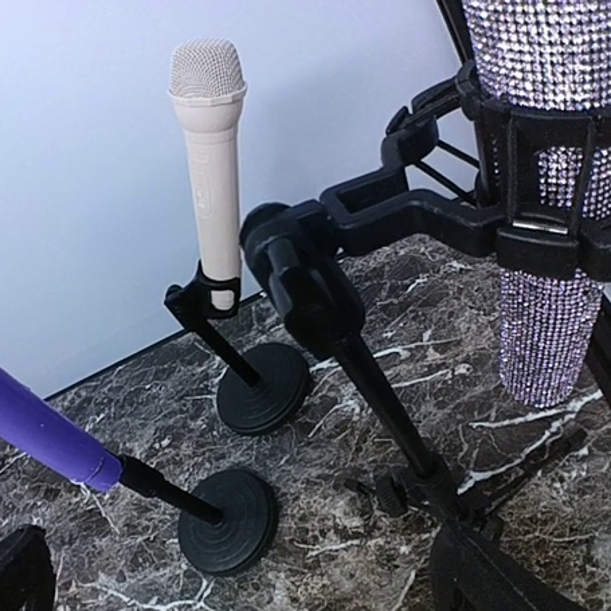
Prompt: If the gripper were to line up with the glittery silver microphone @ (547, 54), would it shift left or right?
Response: Right.

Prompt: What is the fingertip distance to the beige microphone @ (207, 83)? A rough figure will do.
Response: Approximately 24 cm.

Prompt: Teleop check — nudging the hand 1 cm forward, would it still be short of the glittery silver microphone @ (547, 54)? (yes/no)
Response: Yes.

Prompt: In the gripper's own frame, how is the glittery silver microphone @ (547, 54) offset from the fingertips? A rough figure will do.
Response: Right by 6 cm, up by 11 cm, forward by 2 cm.

